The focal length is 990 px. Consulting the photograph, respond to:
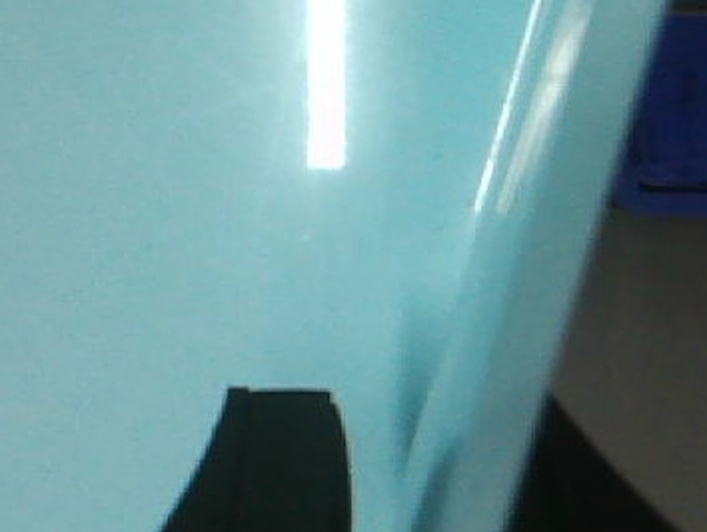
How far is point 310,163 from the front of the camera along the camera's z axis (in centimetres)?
18.4

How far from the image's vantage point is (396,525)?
162mm

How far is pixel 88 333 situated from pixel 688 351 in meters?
0.909

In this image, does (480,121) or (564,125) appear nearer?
(564,125)

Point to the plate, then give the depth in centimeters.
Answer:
(40,141), 19.6 centimeters

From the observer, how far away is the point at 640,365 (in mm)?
1021

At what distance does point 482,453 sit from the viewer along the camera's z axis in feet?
0.312

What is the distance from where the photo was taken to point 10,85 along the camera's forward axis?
0.642 ft

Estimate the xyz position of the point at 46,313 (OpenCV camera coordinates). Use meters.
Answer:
(-0.060, 0.009, 0.197)

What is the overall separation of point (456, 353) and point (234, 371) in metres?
0.045

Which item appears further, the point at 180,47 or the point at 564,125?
the point at 180,47

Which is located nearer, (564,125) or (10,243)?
(564,125)

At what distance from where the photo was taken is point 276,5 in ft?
0.600

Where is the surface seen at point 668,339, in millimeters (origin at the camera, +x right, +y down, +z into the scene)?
(322, 74, 1016)

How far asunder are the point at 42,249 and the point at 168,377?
0.035 m

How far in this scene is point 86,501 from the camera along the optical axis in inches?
7.70

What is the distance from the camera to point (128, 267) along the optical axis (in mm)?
194
